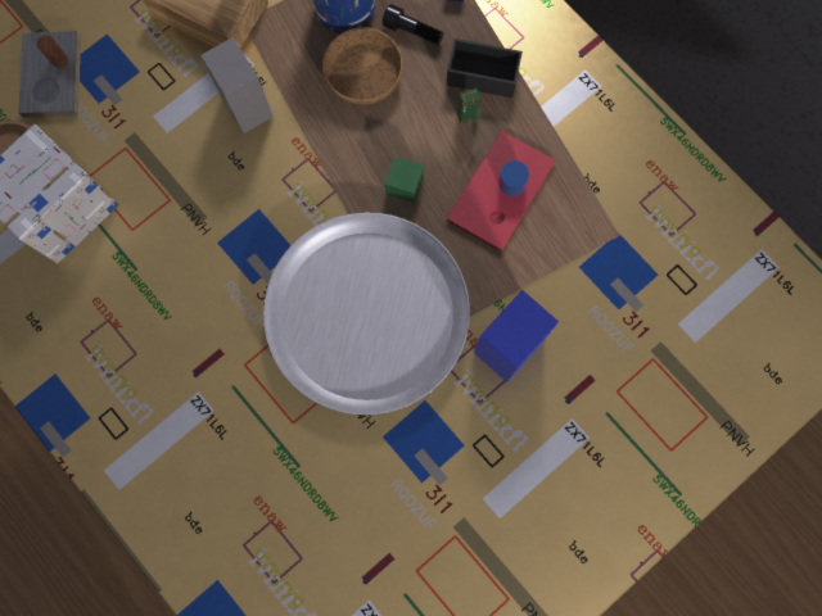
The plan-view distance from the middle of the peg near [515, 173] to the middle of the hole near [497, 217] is 4 centimetres.
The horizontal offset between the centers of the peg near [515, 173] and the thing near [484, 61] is 13 centimetres.
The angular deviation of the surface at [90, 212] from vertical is 0 deg.
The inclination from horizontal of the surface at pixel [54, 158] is 0 deg.
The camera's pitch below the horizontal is 78 deg.
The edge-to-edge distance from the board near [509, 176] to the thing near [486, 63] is 4 centimetres.
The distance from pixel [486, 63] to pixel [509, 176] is 15 centimetres.
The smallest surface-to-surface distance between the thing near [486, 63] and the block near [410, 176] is 10 centimetres.
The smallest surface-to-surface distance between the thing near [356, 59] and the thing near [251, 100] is 7 centimetres.
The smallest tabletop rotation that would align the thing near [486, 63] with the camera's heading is 74 deg.
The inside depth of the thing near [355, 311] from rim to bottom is 2 centimetres.
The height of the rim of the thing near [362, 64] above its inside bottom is 2 centimetres.
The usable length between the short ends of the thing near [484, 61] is 7 centimetres.
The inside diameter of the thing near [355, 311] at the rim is 20 centimetres.
